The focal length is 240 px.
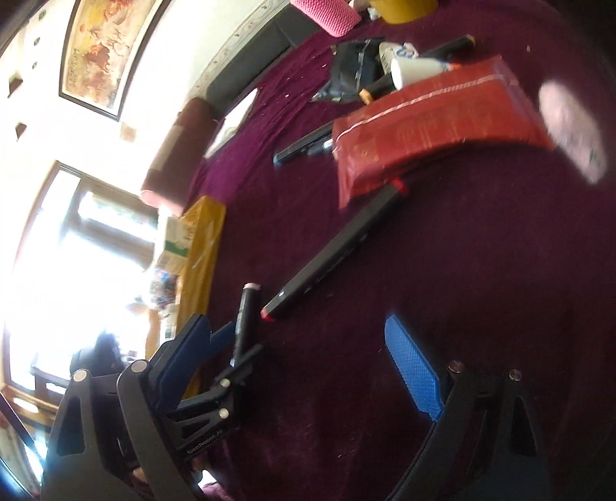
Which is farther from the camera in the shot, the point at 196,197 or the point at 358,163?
the point at 196,197

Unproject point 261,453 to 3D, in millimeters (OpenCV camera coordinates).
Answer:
(-32, 185, 160)

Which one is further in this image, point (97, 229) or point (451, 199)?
point (97, 229)

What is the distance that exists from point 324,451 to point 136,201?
143.90 inches

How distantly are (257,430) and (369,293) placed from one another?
0.163 metres

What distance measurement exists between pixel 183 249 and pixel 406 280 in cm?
33.2

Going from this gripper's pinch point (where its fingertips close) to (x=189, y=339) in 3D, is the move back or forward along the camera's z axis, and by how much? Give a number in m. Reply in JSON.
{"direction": "back", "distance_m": 0.040}

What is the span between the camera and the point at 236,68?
1.178m

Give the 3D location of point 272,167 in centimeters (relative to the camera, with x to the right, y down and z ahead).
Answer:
(-3.2, -11.5, 30.3)

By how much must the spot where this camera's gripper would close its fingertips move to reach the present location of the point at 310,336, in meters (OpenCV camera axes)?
(0.010, 0.026, 0.042)

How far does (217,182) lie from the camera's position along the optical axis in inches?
18.59

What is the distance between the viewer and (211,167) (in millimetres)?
563

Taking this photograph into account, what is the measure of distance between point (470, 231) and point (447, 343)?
6.4 cm

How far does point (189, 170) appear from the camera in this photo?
56.24 inches

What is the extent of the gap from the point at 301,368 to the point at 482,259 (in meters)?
0.146

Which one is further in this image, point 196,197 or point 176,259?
point 196,197

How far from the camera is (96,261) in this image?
229.4cm

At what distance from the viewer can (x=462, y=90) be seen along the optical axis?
0.098 meters

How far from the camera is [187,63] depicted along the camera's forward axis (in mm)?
1238

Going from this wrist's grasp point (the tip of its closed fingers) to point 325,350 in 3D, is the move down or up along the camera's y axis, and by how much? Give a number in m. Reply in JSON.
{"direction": "down", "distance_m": 0.033}

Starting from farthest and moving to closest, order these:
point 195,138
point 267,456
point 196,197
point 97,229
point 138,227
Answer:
point 138,227 > point 97,229 > point 195,138 > point 196,197 > point 267,456

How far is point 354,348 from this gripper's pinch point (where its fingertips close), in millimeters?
47

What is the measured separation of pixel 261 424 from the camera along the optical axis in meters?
0.174

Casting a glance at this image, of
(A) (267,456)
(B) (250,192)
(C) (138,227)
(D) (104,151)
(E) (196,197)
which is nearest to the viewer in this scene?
(A) (267,456)

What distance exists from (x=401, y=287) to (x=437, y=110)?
12.0 cm

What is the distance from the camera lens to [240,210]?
0.330 m

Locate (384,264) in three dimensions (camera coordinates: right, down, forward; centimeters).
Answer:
(5.7, 0.7, 14.6)
